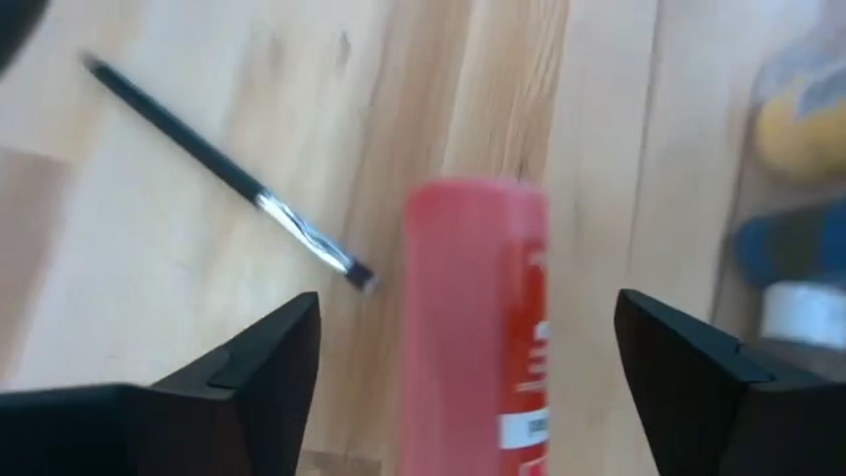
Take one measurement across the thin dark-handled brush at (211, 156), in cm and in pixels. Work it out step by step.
Physical size ≈ 14.3 cm
Edges: (84, 55), (373, 286)
Apparent size = sqrt((373 - 84)^2 + (286 - 55)^2) = 370 px
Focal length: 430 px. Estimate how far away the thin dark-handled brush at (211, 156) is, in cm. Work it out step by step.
Depth = focal length * physical size / apparent size = 430 * 14.3 / 370 = 16.6 cm
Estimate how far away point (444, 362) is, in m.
0.12
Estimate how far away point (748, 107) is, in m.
0.21
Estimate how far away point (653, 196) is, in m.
0.19
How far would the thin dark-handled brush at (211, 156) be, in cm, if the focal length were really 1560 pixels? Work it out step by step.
Depth = focal length * physical size / apparent size = 1560 * 14.3 / 370 = 60.3 cm
